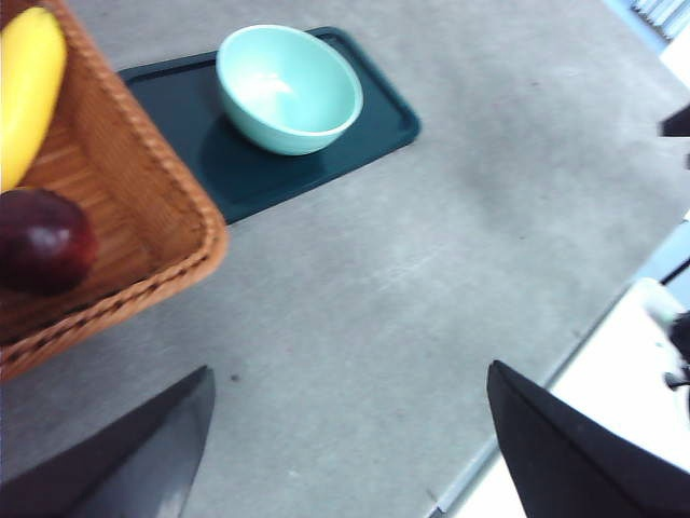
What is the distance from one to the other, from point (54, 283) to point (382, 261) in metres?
0.243

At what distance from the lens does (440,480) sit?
352 millimetres

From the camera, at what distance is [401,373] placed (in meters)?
0.380

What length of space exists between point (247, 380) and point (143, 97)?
251 mm

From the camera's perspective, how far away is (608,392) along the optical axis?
44.7 cm

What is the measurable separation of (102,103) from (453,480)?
0.360m

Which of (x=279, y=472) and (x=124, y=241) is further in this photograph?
(x=124, y=241)

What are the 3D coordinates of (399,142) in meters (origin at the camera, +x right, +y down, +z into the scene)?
(0.047, -0.118, 0.494)

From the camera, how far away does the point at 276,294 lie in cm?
37.3

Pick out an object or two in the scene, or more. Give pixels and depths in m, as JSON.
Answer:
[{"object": "bowl", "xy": [289, 89], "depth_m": 0.466}]

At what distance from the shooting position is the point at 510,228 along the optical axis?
0.503m

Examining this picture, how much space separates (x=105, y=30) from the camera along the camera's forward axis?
1.414ft

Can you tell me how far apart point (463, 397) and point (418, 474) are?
72 millimetres

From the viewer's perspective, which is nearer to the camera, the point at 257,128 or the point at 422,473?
the point at 422,473

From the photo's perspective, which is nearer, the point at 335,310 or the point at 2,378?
the point at 2,378

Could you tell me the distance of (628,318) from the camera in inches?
19.83

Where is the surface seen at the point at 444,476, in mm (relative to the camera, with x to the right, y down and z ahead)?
(66, 156, 354)

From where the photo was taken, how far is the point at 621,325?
0.495m
